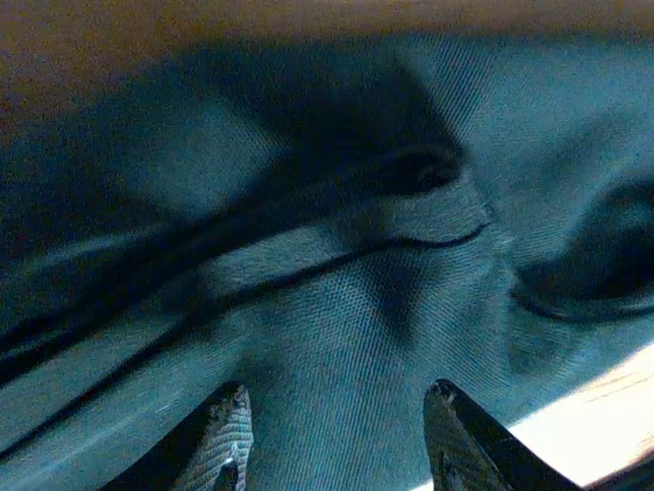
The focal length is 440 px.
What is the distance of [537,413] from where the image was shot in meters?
0.238

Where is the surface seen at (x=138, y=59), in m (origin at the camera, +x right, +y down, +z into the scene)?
(-0.043, -0.043, 0.102)

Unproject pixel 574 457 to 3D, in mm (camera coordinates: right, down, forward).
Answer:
(163, 140, 284)

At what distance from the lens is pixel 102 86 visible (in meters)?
0.103

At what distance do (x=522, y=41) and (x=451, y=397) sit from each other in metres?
0.107

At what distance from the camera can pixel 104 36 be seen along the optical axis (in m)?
0.098

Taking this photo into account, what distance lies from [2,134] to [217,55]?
52mm

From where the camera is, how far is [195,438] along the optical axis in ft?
0.223

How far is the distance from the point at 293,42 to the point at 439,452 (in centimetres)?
10.0

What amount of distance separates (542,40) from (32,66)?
0.448 ft

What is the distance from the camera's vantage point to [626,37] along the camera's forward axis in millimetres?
140

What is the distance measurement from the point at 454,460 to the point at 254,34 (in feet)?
0.333

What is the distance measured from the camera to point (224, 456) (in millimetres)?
80

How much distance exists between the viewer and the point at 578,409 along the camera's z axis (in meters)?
0.254

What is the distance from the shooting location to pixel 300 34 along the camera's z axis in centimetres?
11.0

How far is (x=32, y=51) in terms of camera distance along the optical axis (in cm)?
9.6

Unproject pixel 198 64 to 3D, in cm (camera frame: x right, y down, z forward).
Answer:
(-3.1, -4.3, 10.7)
